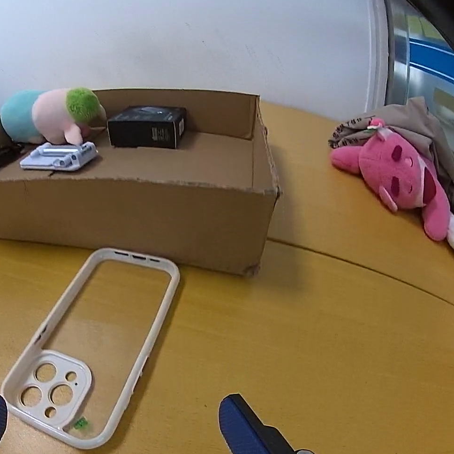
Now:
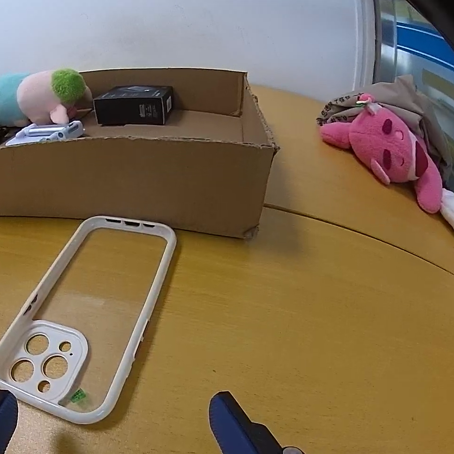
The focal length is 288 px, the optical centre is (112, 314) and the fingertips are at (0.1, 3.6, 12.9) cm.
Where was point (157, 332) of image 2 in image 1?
[156, 366]
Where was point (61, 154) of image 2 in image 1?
[72, 191]
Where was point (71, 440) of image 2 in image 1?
out of view
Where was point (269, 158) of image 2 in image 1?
[272, 203]
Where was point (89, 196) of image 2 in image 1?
[98, 228]
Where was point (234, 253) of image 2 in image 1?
[234, 291]
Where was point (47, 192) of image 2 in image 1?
[58, 224]
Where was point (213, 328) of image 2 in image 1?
[207, 364]
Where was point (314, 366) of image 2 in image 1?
[299, 403]
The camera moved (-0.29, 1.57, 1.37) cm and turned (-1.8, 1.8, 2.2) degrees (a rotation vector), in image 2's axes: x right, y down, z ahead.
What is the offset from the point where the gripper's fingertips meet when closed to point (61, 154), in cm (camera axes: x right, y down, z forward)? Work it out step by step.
Same point in image 1: (72, 191)
Lens distortion: too large to triangulate
Estimated depth ≈ 16.7 cm
Right of the camera ≈ -3.3 cm
Down from the camera ≈ -10.6 cm
Offset = (right, down, depth) - fingertips = (-3.3, -10.6, 16.7) - (0.1, 3.6, 12.9) = (-3.4, -14.2, 3.8) cm
Is that point where the fingertips would close? no
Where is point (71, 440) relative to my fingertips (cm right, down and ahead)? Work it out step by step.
Same point in image 1: out of view, so can't triangulate
Estimated depth ≈ 13.2 cm
Right of the camera ≈ -2.0 cm
Down from the camera ≈ 6.2 cm
Offset = (right, down, depth) - fingertips = (-2.0, 6.2, 13.2) - (0.1, 3.6, 12.9) = (-2.1, 2.6, 0.3) cm
Is that point where the fingertips would close? no
